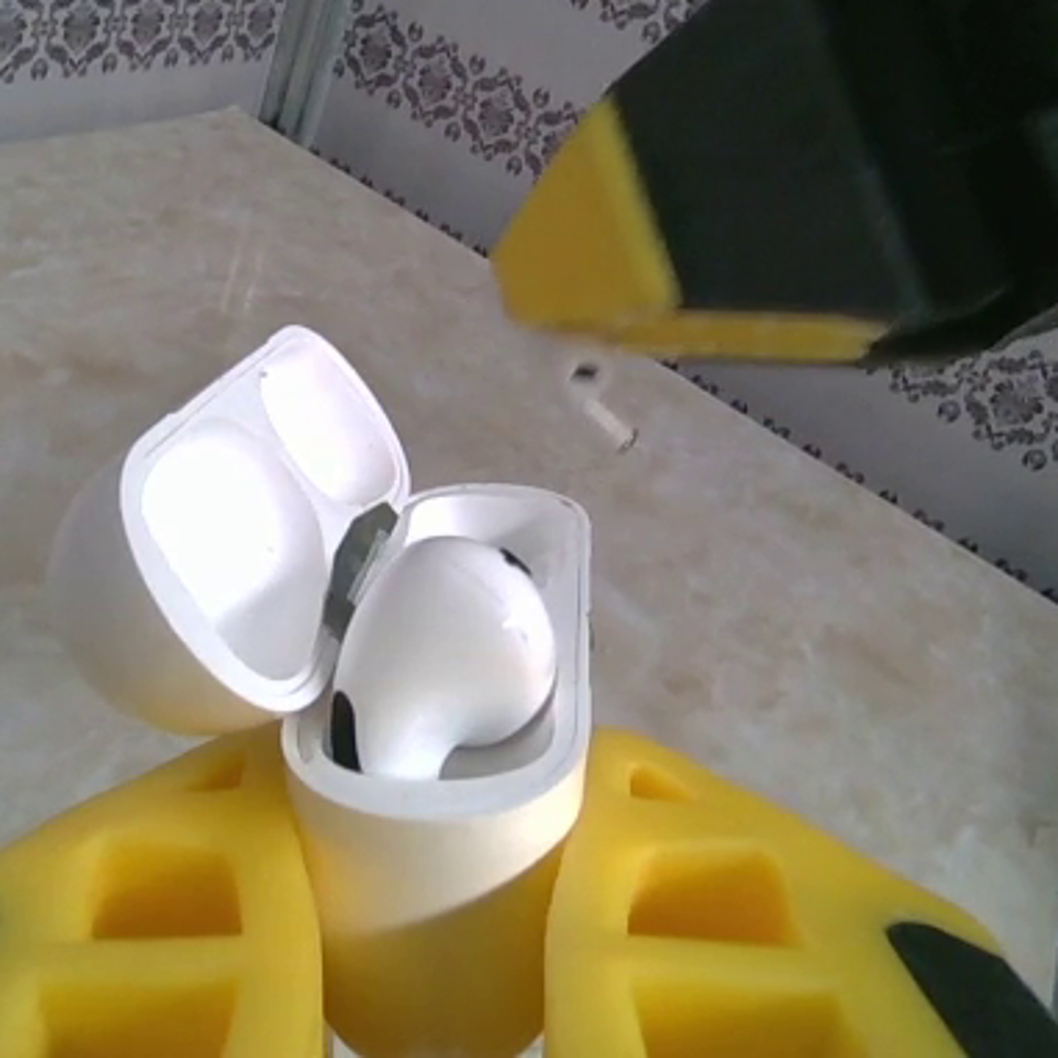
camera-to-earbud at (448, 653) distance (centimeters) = 7.3
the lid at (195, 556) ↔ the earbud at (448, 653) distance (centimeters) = 1.9
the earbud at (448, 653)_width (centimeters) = 1.5
